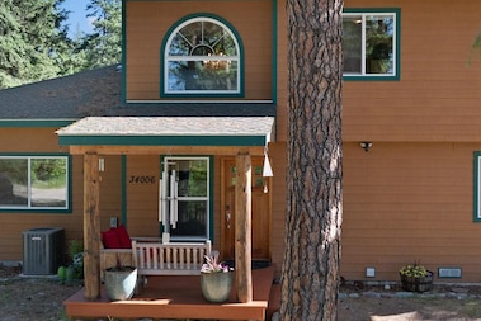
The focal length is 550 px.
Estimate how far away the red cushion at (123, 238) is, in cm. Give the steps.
Endpoints: (121, 224), (126, 249)
Actual span ~ 39.2 cm
Span in the image = sqrt((126 - 121)**2 + (249 - 224)**2) = 25 px
Depth = focal length * actual span / span in the image = 550 * 39.2 / 25 = 862.4 cm
